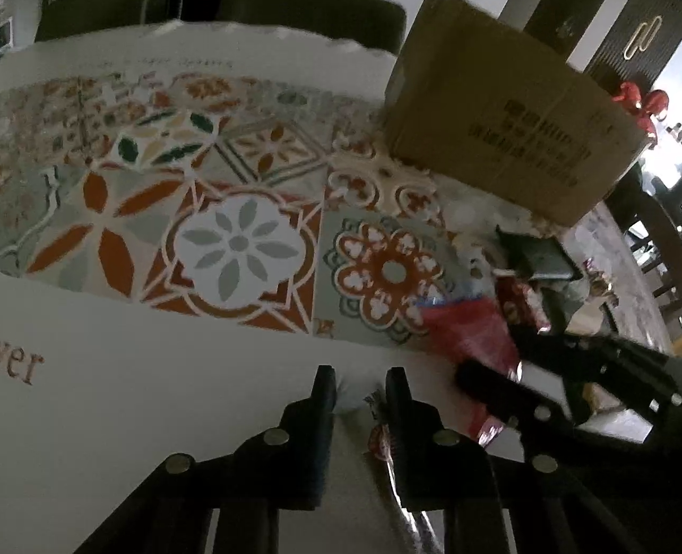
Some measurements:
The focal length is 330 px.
(1) Which is nearer to the camera, would you say: the surface at (x=463, y=173) or the surface at (x=500, y=355)? Answer in JSON.
Solution: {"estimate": "surface at (x=500, y=355)"}
(2) What is the direct line distance between the surface at (x=118, y=145) and the surface at (x=463, y=173) in mm? Roughly is fine. Answer in JSON.
Solution: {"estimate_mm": 294}
(3) Report the depth value at the surface at (x=434, y=523). Measure in mm. Roughly is fine. Answer in JSON.
Solution: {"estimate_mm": 109}
